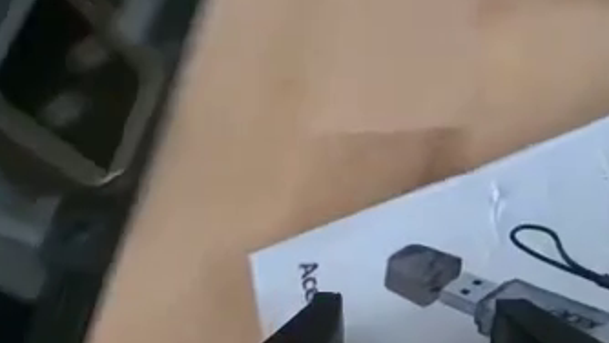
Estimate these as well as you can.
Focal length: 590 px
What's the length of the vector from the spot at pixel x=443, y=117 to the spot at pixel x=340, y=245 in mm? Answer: Around 39 millimeters
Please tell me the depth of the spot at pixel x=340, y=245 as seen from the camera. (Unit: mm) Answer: Around 128 millimeters
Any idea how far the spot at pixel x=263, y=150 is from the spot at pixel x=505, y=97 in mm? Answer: Around 60 millimeters
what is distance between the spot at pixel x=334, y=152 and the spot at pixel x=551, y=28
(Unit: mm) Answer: Around 60 millimeters
